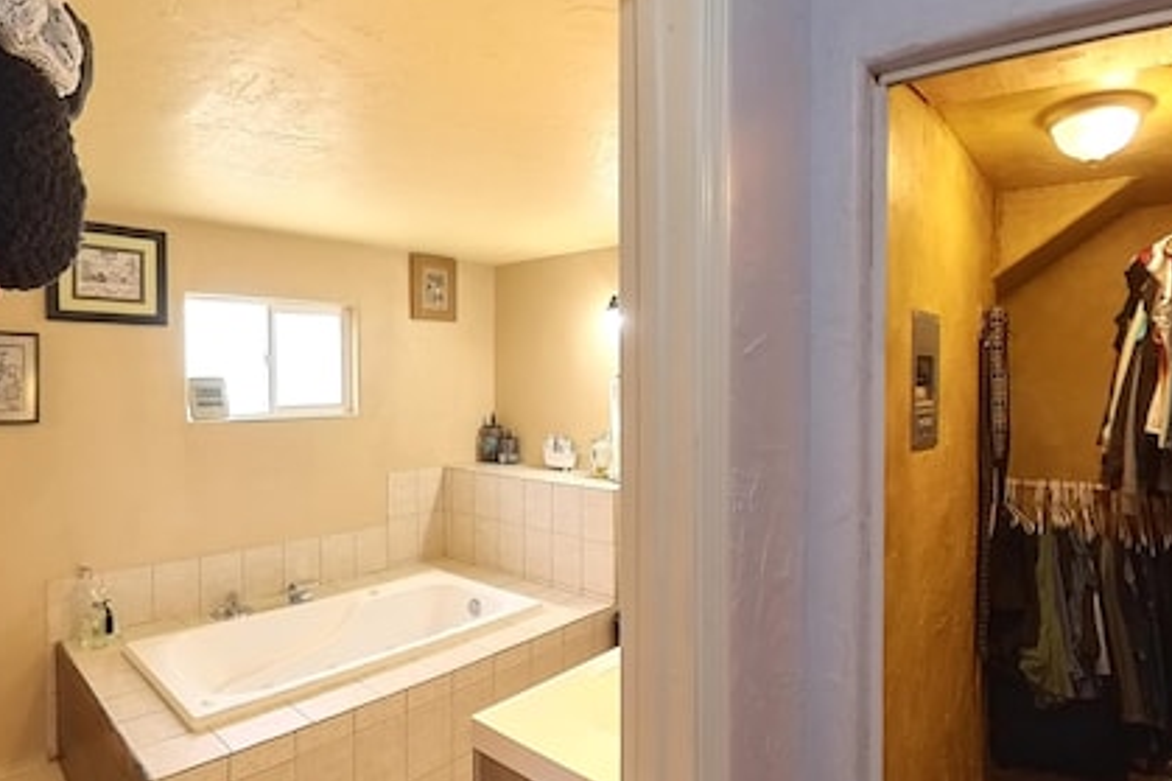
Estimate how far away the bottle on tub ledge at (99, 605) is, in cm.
286.3
